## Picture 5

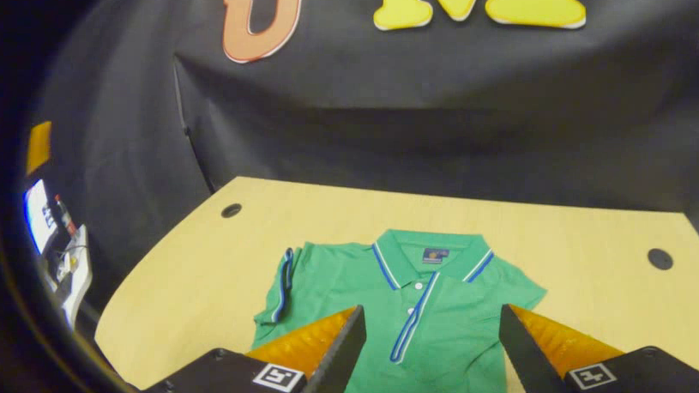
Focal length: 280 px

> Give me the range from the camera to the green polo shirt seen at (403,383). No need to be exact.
9 inches
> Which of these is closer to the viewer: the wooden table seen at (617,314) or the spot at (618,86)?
The wooden table seen at (617,314)
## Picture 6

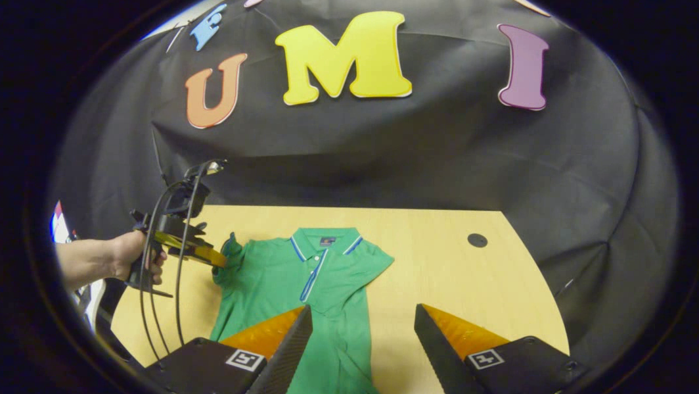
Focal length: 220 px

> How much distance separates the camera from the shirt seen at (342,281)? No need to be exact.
14 inches
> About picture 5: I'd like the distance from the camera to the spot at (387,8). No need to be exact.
15 inches
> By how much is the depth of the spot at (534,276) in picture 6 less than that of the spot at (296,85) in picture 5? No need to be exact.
10 inches
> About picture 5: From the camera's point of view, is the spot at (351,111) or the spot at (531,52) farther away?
The spot at (351,111)
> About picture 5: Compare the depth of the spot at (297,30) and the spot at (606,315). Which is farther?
The spot at (297,30)
